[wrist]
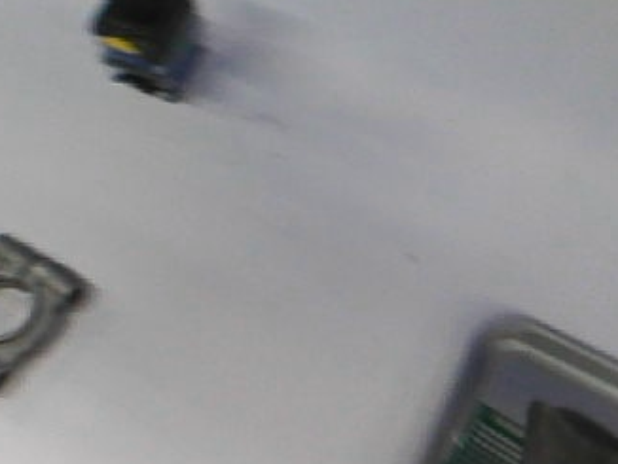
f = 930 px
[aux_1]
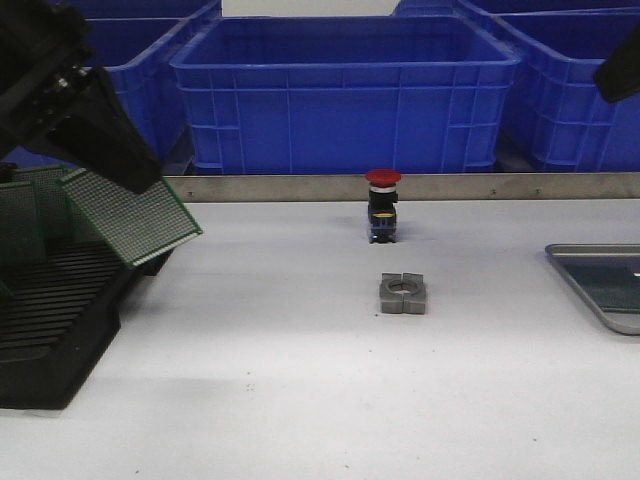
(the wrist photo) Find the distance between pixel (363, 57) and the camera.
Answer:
~0.393 meters
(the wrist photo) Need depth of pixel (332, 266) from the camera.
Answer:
~0.349 meters
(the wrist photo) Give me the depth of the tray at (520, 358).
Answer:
~0.329 meters
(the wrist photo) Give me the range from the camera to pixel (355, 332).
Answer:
~0.337 meters
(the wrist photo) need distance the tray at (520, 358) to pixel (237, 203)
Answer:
~0.117 meters
